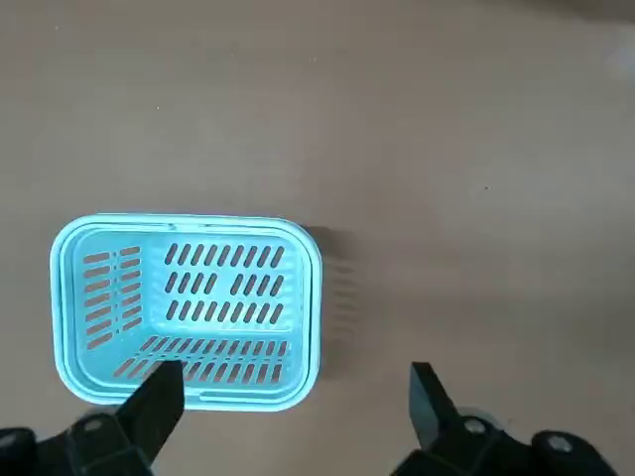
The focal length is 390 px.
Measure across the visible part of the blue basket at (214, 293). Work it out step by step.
Physical size: about 32.3 cm
Opposite edges: (52, 308), (320, 315)
Size in the image = sqrt((320 - 52)^2 + (315 - 308)^2) = 268 px
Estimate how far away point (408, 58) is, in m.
0.591
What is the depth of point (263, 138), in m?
0.610
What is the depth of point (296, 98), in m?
0.602
